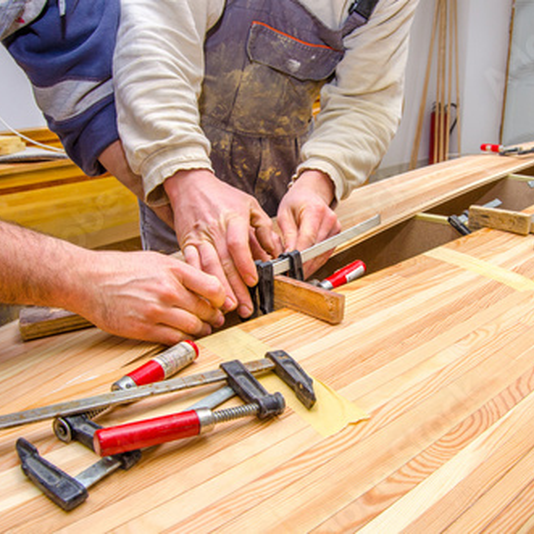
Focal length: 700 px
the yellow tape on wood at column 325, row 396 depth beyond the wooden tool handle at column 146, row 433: 4.2 in
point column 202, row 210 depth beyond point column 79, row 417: 10.8 in
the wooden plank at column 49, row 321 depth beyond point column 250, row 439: 6.8 in
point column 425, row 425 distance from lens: 26.6 in
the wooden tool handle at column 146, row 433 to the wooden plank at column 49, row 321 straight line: 11.4 in
